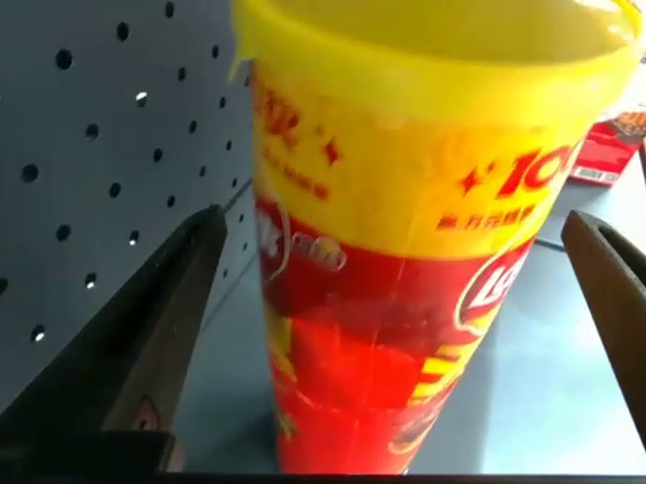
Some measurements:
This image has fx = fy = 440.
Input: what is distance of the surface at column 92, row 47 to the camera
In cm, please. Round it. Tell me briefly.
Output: The surface at column 92, row 47 sits about 14 centimeters away.
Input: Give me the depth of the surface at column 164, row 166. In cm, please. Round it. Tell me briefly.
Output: Maybe 19 centimeters.
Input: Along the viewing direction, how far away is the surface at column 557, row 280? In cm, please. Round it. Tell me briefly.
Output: It's about 29 centimeters away.
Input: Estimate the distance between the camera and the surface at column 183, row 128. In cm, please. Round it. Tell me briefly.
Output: Estimated at 19 centimeters.
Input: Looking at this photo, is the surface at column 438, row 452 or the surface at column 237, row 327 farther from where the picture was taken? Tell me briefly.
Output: The surface at column 237, row 327 is farther.
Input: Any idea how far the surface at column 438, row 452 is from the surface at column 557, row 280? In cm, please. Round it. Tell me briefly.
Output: Looks like 15 centimeters.
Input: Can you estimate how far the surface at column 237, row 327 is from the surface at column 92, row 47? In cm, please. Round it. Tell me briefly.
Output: I get 17 centimeters.
